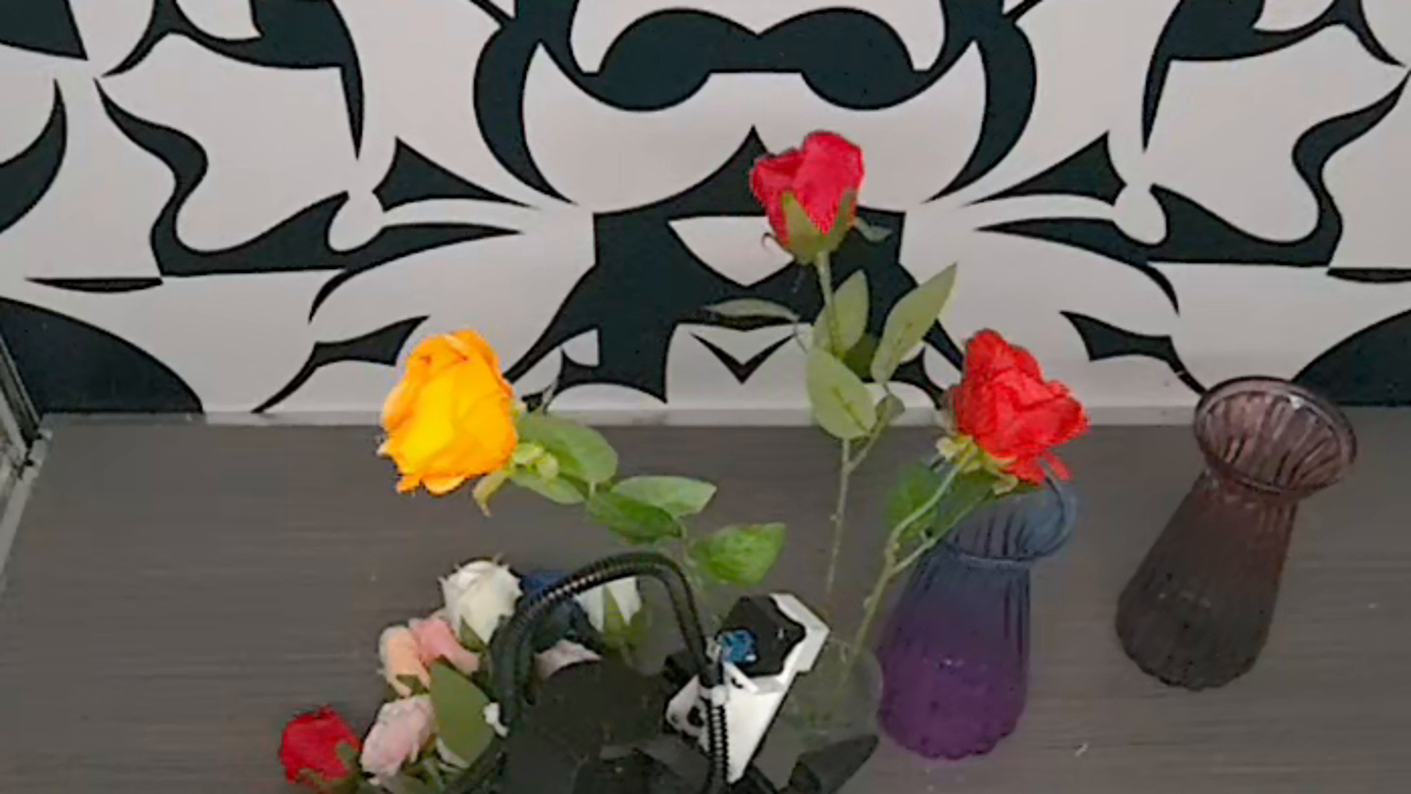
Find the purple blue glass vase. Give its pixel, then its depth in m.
(950, 651), 1.072 m
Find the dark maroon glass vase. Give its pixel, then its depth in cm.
(1201, 598), 101.7 cm
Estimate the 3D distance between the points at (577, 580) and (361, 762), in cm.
41.9
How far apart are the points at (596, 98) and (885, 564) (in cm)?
44.6
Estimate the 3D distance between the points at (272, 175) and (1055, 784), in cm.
70.7
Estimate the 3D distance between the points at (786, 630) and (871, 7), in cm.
50.2
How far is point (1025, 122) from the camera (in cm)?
109.7
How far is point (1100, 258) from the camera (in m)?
1.175
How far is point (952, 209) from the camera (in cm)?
114.7
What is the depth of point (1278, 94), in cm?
107.6
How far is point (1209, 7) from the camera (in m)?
1.010
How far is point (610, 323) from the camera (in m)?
1.223
